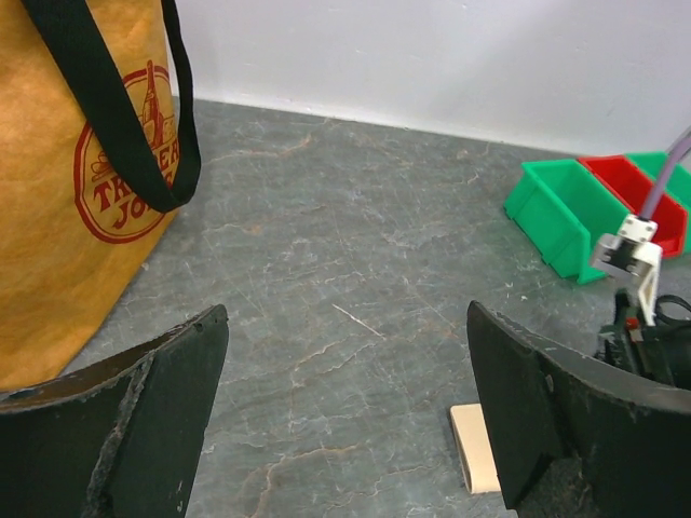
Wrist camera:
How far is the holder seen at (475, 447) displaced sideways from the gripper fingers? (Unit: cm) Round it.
Right 12 cm.

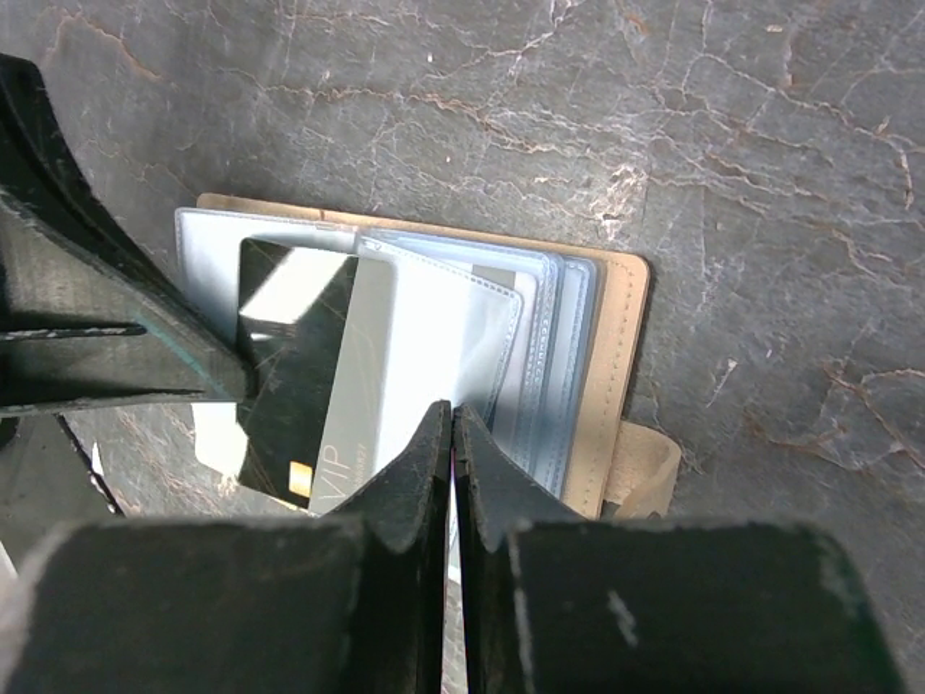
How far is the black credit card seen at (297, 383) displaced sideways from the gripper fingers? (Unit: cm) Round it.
Left 5 cm.

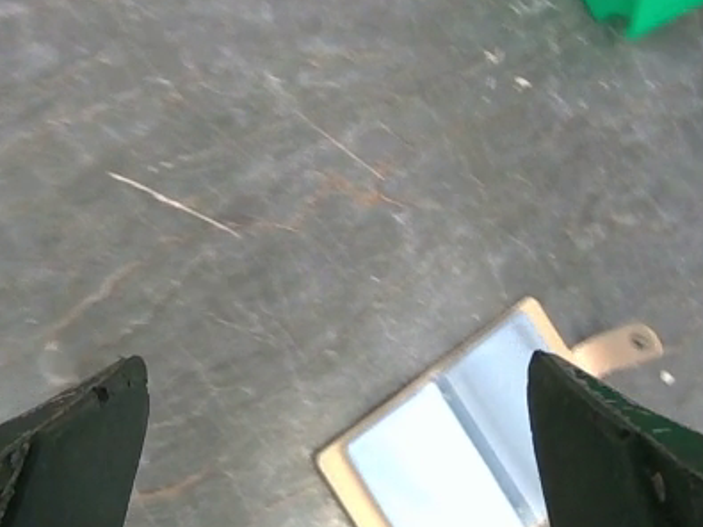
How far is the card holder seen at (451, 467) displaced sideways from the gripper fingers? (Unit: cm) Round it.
Right 6 cm.

